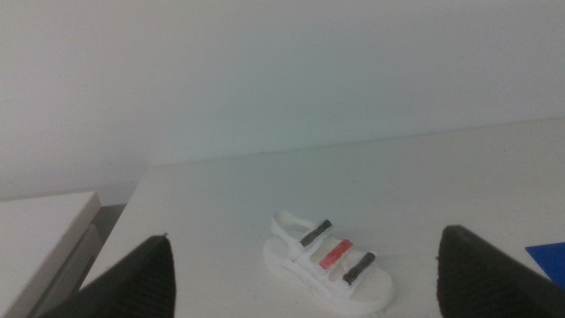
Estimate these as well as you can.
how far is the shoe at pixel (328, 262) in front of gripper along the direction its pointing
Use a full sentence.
Measured along the approach axis, the fingertips are short of the shoe at pixel (328, 262) by 204 mm.
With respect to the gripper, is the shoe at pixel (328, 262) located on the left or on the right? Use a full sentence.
Relative to the gripper, the shoe at pixel (328, 262) is on the right.
